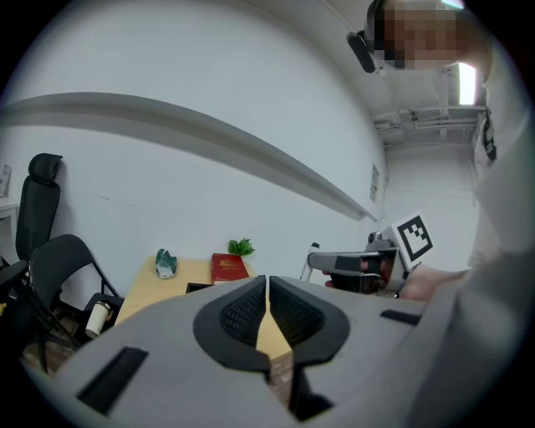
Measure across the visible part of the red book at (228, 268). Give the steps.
Actual size ~ 17.8 cm
Edge pixels: (211, 268), (245, 268)
Size in pixels = 245 - 211 = 34 px
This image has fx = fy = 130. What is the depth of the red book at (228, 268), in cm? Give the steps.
Depth = focal length * actual size / size in pixels = 130 * 17.8 / 34 = 68.1 cm
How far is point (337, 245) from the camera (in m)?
1.501
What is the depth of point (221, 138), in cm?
65.7
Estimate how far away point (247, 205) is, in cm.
81.1
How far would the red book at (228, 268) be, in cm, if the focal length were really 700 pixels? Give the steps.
Depth = focal length * actual size / size in pixels = 700 * 17.8 / 34 = 366.5 cm
